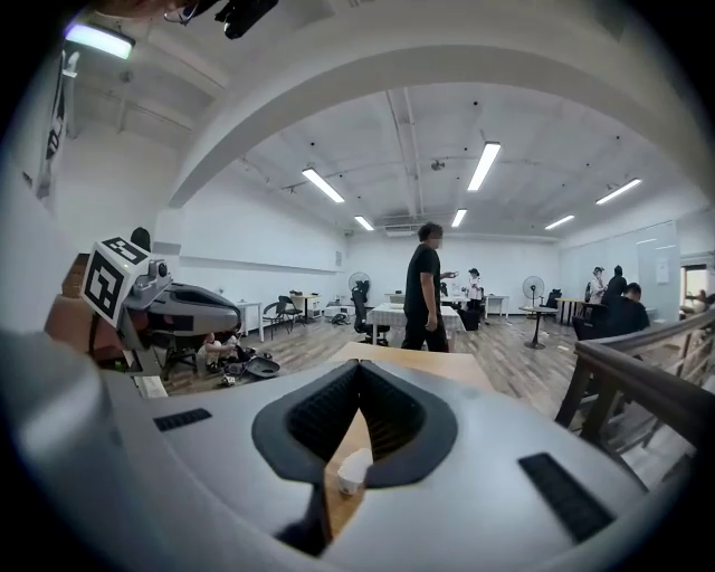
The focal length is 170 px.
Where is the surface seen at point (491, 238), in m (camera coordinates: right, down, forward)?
(4.892, -1.601, 5.201)

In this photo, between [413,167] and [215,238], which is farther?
[413,167]

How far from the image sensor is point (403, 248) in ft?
21.184

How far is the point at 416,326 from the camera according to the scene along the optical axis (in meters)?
1.706

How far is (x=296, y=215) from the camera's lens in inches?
183.78

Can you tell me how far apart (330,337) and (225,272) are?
103.81 inches

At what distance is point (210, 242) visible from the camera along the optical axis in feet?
8.320

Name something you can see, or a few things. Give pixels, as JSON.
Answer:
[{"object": "container", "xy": [352, 468]}]

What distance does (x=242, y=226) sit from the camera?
3153mm

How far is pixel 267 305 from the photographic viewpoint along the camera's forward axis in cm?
392.3

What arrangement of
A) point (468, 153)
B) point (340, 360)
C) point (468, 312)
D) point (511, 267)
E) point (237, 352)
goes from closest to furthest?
1. point (340, 360)
2. point (237, 352)
3. point (468, 153)
4. point (468, 312)
5. point (511, 267)

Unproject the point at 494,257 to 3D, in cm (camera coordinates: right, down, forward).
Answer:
(496.2, -89.1, 516.7)

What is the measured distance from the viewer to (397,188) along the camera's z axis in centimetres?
417.0

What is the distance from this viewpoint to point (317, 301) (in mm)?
5877

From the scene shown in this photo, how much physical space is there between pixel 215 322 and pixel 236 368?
2.479 meters

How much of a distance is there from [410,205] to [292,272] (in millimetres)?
4090

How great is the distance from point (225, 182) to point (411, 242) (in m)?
6.079

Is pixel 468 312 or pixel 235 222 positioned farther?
pixel 468 312
